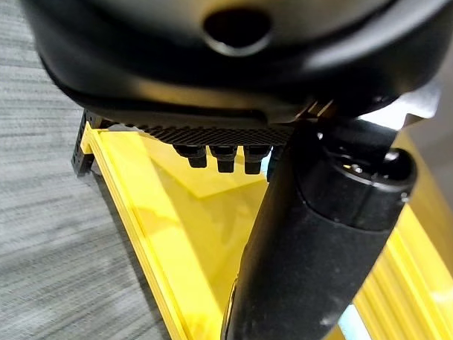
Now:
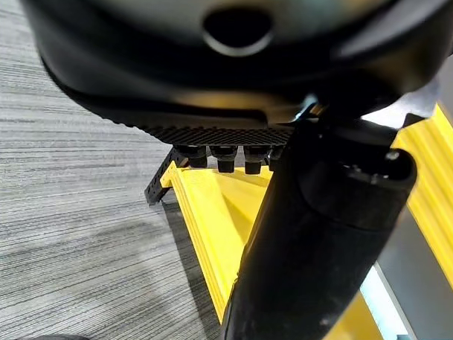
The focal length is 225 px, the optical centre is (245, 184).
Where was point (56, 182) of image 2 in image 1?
out of view
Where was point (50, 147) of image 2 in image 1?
out of view
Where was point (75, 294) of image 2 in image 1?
out of view
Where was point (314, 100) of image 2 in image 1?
on the gripper
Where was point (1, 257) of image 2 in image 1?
out of view
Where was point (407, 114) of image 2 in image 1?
on the gripper
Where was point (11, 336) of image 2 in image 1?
out of view
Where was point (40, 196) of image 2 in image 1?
out of view
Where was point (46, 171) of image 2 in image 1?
out of view
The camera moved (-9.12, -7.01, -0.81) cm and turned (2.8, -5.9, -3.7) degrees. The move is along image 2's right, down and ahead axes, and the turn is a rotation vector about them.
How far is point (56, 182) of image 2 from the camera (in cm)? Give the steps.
Same point in image 1: out of view, so can't triangulate
Estimated depth ≈ 50.2 cm
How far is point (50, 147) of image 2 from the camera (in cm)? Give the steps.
Same point in image 1: out of view, so can't triangulate
Estimated depth ≈ 52.6 cm
